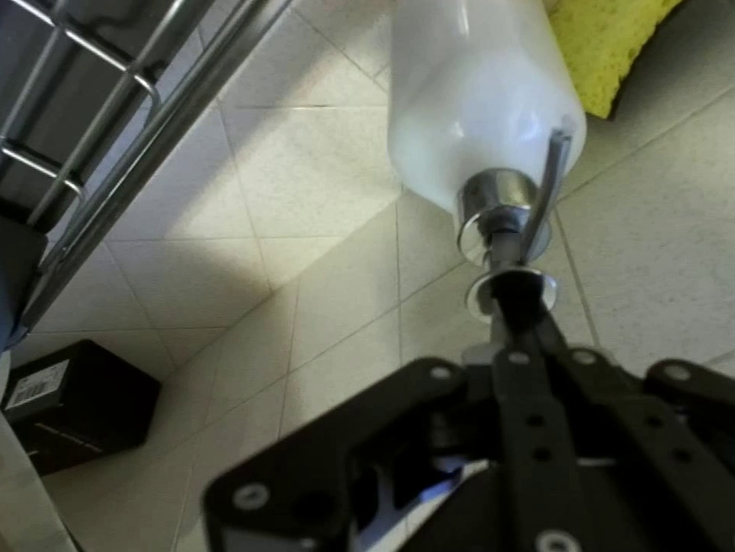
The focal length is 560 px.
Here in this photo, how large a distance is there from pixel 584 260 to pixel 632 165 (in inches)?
1.95

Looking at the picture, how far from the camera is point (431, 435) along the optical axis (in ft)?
0.388

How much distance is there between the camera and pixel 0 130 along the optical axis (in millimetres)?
304

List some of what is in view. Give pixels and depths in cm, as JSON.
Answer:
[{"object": "yellow sponge", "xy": [602, 54], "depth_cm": 24.0}]

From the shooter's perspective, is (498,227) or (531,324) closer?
(531,324)

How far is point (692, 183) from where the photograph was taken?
0.719 ft

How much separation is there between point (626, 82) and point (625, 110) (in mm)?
22

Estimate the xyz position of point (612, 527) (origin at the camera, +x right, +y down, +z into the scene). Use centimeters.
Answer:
(3.5, 3.6, 7.8)

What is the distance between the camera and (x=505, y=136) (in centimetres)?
18.9

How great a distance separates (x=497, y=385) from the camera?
11.6 centimetres

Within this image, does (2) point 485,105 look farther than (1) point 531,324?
Yes

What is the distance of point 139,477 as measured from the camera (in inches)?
20.00

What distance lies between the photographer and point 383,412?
0.347ft

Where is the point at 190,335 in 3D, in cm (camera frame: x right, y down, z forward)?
(-15.8, 5.3, 52.0)

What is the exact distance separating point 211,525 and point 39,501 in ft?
0.763

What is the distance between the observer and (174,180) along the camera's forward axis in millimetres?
384

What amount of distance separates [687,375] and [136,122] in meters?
0.288

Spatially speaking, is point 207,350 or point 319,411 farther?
point 207,350
